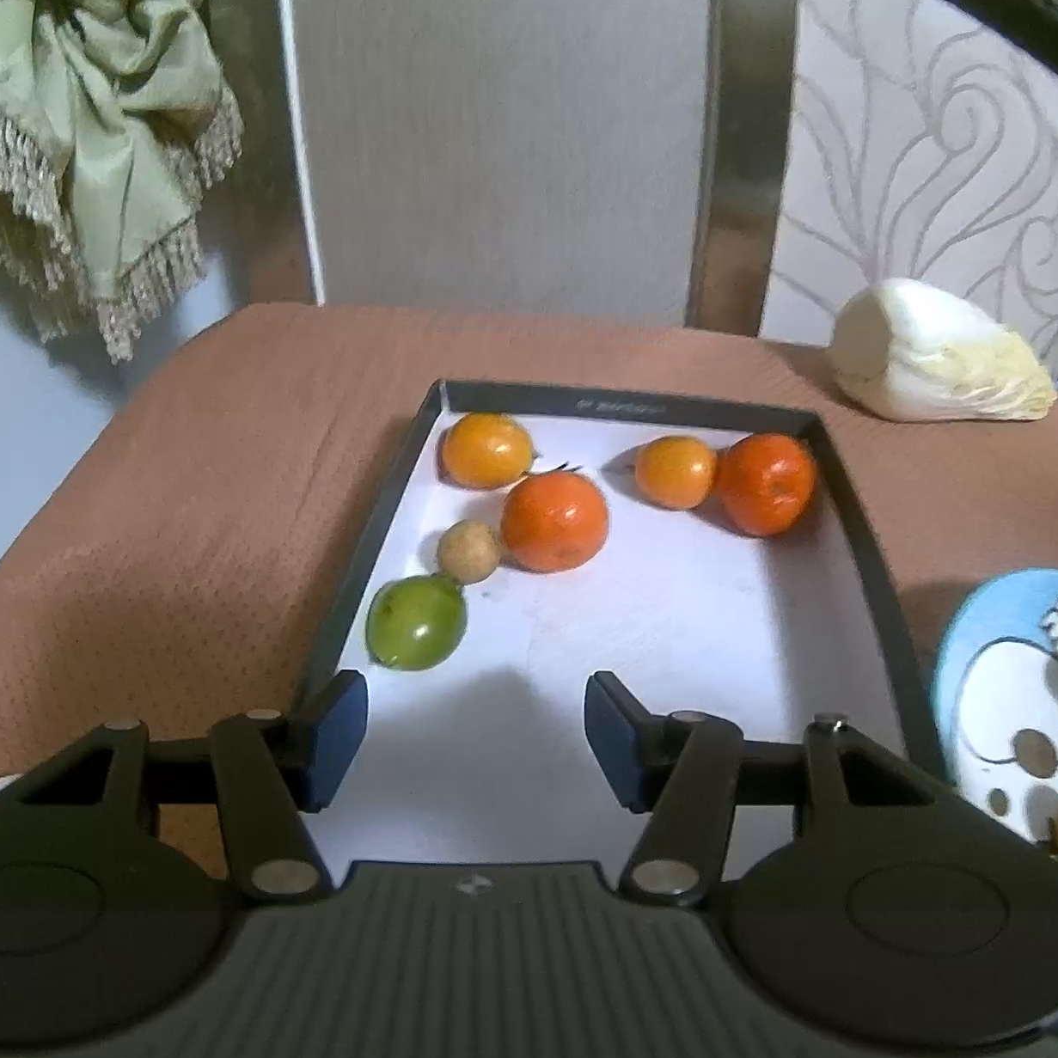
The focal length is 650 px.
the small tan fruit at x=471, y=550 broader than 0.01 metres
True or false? true
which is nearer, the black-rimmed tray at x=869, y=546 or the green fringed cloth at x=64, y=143 Pretty sure it's the black-rimmed tray.
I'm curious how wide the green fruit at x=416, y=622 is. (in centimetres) I'd say 3.2 centimetres.
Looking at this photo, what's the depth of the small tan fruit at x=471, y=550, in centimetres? Roughly 22.7 centimetres from the viewpoint.
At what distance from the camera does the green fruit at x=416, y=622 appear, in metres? 0.197 metres.
